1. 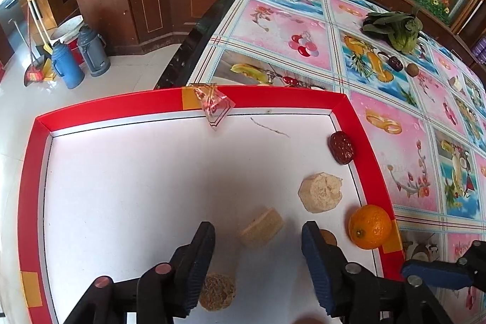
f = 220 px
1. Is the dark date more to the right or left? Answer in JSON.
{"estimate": "right"}
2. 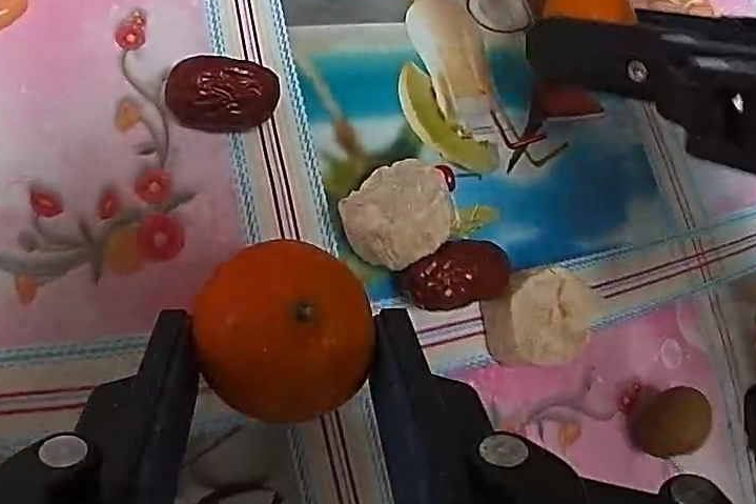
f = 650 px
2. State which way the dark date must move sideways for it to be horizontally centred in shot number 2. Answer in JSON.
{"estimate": "right"}
